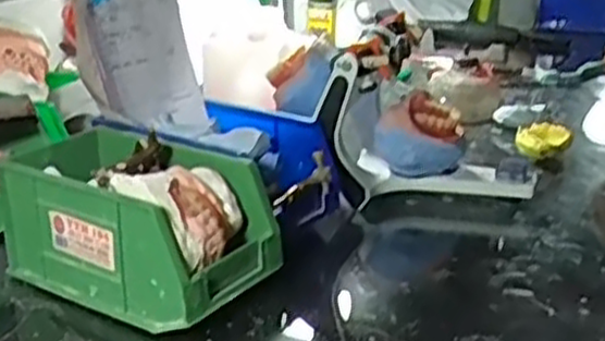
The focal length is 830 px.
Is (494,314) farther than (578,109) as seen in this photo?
No

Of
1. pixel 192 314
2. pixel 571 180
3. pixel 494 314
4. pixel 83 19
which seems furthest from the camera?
pixel 571 180

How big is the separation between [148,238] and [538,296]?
0.854 ft

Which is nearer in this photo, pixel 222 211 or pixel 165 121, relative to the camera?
pixel 222 211

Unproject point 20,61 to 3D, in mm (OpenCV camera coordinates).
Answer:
(-236, -91, 686)

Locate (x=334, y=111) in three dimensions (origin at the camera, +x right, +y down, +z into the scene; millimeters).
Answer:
(25, -46, 651)

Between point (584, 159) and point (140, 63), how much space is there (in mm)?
442

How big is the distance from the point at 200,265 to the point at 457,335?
6.39 inches

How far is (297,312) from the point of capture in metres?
0.54

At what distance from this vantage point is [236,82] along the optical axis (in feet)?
3.01

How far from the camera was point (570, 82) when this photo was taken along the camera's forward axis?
3.710 feet

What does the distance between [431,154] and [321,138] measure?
10.2 centimetres

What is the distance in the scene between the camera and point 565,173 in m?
0.79

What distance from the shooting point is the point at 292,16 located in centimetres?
130.1

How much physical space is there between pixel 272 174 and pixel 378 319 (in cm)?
15.5

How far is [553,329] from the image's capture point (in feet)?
1.67

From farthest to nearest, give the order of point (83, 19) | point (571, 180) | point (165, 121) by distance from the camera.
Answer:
point (571, 180)
point (165, 121)
point (83, 19)

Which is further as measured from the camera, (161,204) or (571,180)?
(571,180)

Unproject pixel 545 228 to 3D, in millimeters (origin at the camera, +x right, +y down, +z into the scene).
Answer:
(193, 46, 663)

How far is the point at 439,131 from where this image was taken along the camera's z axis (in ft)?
2.30

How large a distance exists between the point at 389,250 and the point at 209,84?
0.34 m

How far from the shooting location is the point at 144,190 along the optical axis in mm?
490

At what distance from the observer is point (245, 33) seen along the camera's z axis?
911 millimetres
